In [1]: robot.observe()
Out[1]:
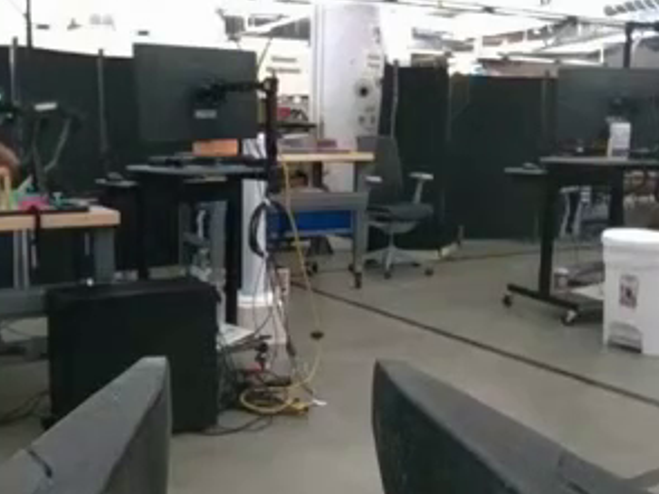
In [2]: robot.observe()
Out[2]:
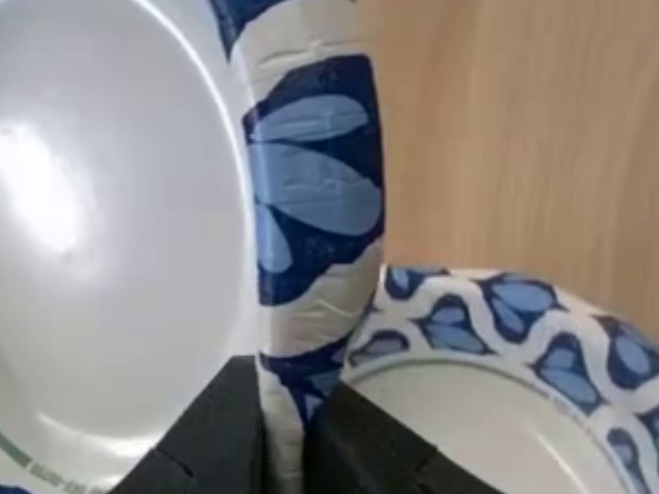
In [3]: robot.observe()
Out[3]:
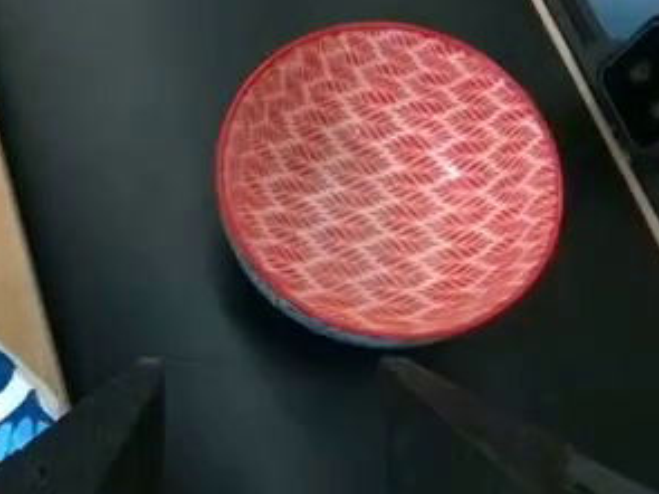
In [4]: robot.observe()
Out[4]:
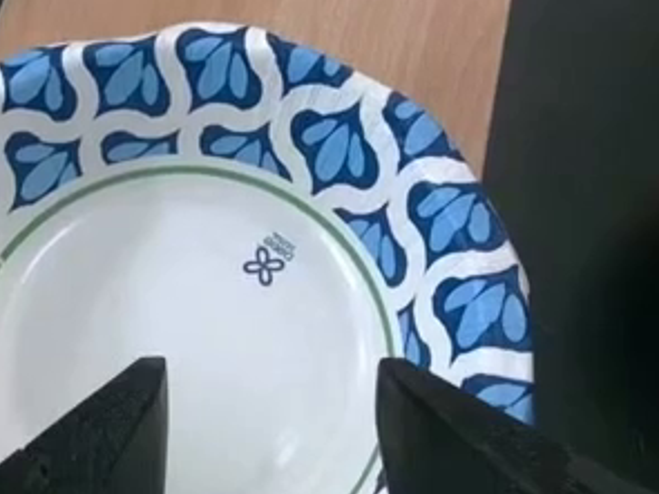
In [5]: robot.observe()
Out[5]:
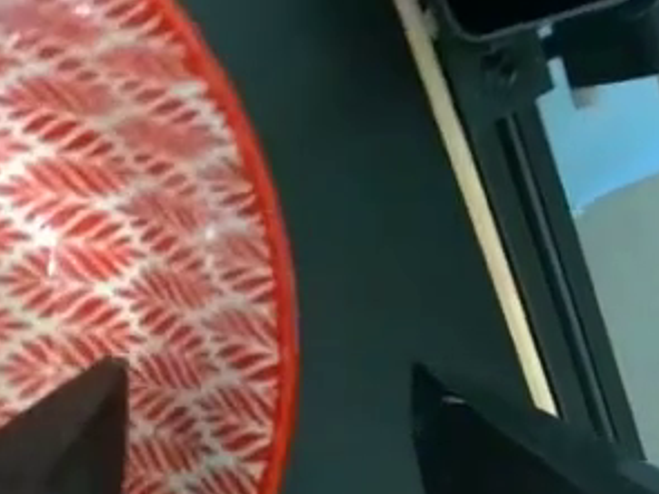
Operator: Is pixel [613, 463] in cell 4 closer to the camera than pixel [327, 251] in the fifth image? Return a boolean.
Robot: False
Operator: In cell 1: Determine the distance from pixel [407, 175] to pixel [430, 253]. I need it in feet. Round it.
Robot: 2 ft
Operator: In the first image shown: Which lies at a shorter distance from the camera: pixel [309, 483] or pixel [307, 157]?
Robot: Pixel [309, 483]
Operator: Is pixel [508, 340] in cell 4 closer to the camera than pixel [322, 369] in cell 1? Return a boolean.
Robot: True
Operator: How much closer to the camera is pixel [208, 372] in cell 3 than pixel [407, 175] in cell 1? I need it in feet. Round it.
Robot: 17 ft
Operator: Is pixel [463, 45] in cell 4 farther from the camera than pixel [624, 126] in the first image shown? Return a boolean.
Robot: False
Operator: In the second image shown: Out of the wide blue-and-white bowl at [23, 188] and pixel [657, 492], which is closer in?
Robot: The wide blue-and-white bowl at [23, 188]
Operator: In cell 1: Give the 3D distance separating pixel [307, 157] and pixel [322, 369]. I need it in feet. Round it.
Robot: 5 ft
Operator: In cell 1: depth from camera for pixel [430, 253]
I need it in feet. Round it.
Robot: 19 ft
